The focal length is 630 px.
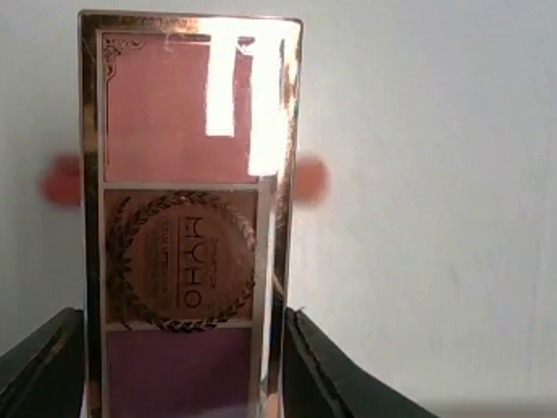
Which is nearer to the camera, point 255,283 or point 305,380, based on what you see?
point 305,380

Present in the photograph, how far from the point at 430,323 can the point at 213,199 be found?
0.20 m

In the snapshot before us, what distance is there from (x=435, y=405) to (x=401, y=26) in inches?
6.93

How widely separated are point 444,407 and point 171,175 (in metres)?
0.22

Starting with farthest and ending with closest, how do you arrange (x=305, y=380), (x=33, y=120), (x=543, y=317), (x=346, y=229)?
(x=543, y=317) > (x=346, y=229) > (x=33, y=120) > (x=305, y=380)

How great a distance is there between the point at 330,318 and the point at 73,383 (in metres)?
0.18

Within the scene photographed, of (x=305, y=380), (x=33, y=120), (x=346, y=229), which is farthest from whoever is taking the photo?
(x=346, y=229)

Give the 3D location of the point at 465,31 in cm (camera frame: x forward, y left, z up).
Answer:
(30.2, -8.4, 8.0)

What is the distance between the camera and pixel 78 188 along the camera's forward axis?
26.1 cm

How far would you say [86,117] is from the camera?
0.13m

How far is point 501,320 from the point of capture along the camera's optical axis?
309 mm

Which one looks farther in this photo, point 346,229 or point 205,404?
point 346,229

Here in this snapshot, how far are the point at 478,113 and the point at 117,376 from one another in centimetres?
22.7

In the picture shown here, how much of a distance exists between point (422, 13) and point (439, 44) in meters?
0.02

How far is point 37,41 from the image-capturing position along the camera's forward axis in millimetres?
260

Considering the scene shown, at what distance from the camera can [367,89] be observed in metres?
0.29

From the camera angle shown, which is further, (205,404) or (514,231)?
(514,231)

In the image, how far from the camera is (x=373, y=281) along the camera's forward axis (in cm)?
29.5

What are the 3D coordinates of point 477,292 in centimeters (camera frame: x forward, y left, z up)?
(30.6, -9.3, -4.0)

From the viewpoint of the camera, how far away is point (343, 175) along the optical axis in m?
0.29

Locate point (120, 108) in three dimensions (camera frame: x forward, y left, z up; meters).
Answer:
(0.128, 0.032, 0.020)

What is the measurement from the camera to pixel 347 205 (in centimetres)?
29.1

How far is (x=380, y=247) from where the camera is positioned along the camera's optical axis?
29.5cm
